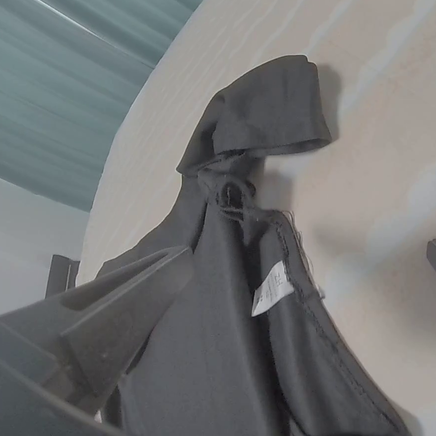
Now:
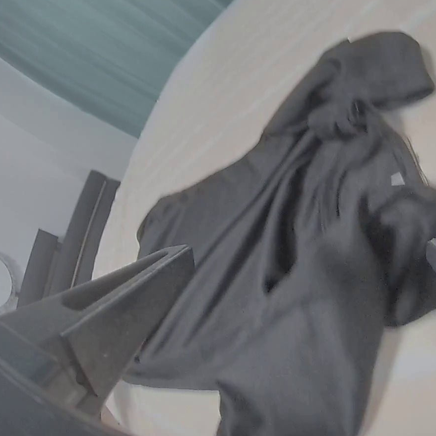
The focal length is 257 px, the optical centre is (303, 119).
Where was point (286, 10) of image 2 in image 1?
[196, 68]
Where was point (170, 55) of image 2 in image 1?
[111, 122]
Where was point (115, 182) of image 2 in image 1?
[77, 262]
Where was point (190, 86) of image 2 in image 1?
[125, 157]
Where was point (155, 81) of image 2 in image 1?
[101, 151]
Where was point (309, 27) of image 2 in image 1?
[210, 86]
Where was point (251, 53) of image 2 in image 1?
[168, 119]
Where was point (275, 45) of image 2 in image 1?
[185, 109]
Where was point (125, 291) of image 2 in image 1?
on the gripper
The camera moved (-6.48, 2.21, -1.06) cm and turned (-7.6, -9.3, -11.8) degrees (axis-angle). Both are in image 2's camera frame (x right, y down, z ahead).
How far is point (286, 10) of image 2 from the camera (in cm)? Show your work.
Match in image 1: (196, 68)
Lens distortion: too large to triangulate
Depth by eye: about 47.7 cm
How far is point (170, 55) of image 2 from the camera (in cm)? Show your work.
Match in image 1: (111, 122)
Lens distortion: too large to triangulate
Depth by eye: about 168.7 cm
